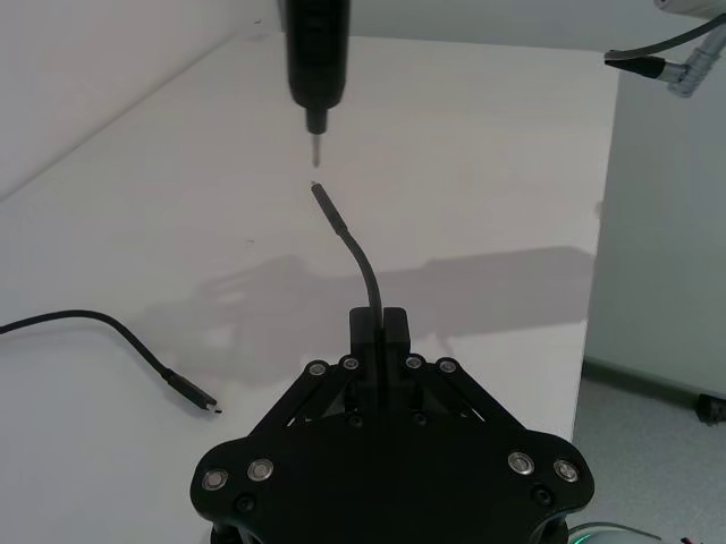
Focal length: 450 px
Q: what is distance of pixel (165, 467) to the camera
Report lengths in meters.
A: 0.240 meters.
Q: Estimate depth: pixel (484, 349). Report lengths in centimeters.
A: Close to 26.4 centimeters.
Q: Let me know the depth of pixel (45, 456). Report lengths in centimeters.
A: 25.1 centimeters.
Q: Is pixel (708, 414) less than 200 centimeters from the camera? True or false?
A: true
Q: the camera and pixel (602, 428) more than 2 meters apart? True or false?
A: false
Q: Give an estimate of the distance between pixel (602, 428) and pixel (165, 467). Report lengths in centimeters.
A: That's roughly 118.8 centimeters.
